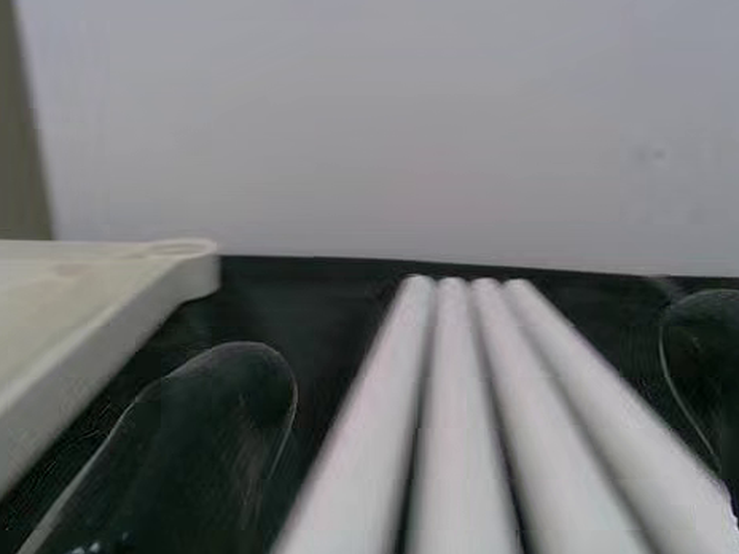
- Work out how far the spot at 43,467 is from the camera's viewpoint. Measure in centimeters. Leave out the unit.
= 29.1
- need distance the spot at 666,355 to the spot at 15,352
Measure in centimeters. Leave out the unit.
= 38.2
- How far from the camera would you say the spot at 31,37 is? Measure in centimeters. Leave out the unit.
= 55.8
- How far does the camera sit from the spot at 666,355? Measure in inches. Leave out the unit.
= 3.7
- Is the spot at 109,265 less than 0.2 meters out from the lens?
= no
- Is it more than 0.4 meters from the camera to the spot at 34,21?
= yes
